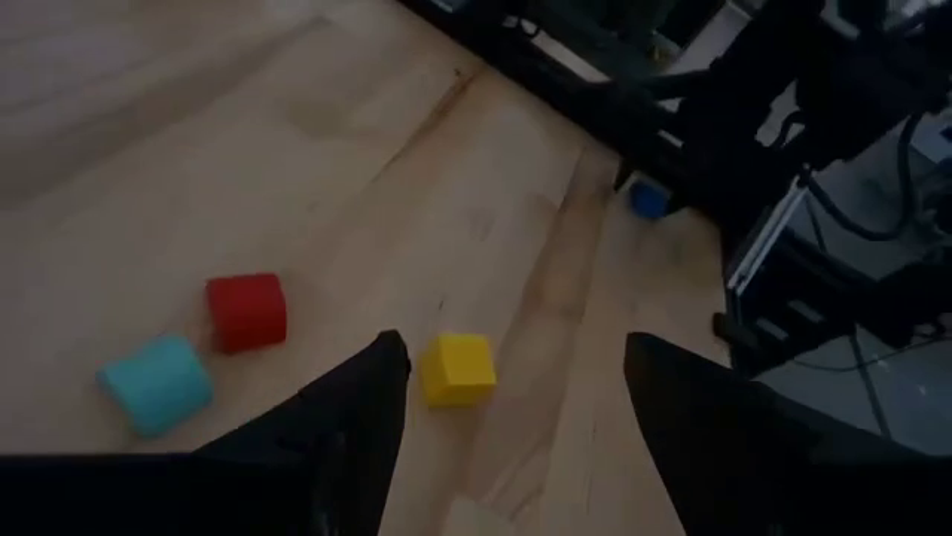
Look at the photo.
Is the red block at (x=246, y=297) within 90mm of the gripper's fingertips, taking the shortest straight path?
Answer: nope
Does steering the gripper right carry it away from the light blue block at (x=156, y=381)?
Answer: yep
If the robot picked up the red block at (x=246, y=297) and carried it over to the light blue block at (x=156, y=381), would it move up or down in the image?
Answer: down
